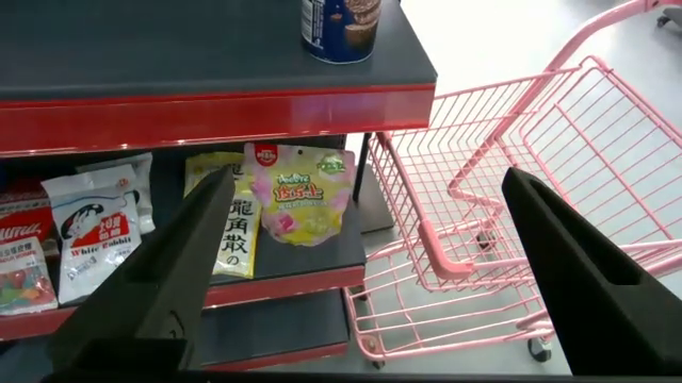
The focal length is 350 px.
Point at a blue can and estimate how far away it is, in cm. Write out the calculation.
Pixel: (339, 21)
Edges: (302, 31), (375, 31)
Apparent span = 375 − 302 = 73 px
Actual span ≈ 5.9 cm
Distance from the camera = focal length × actual span ÷ apparent span = 350 × 5.9 ÷ 73 = 28.3 cm
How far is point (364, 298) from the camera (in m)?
1.07
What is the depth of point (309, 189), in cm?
55.6
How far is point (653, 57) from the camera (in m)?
2.22
